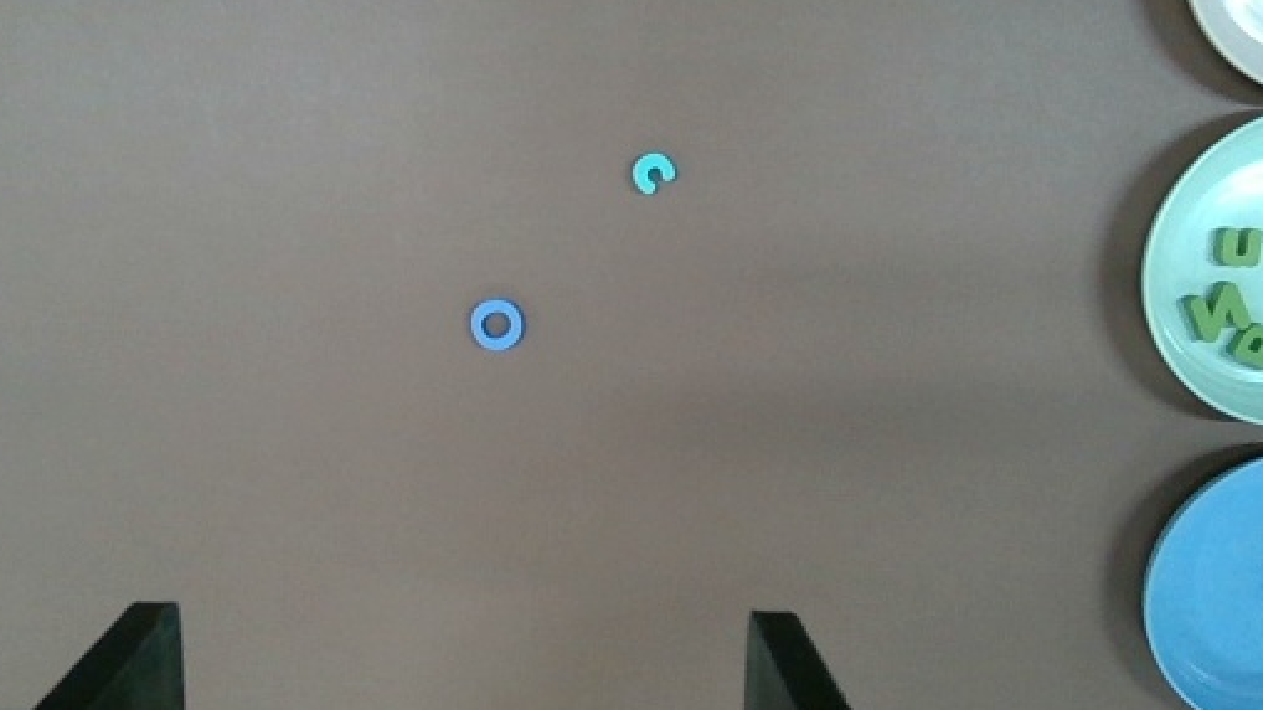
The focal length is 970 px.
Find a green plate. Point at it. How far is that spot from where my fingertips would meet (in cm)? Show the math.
Where the fingertips would meet: at (466, 657), depth ~ 16.4 cm
Green plate: at (1227, 264), depth ~ 59.9 cm
Forward = object depth - fingertip depth = 59.9 - 16.4 = 43.5 cm
Right of the fingertips ~ 45.1 cm
Down from the fingertips ~ -8.1 cm
Straight-line distance = sqrt(forward**2 + right**2 + down**2) = sqrt(43.5**2 + 45.1**2 + (-8.1)**2) = 63.2 cm
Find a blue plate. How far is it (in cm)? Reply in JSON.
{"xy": [1227, 606], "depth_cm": 62.7}
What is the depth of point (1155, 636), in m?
0.62
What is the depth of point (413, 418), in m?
0.63
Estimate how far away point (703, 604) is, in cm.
64.5
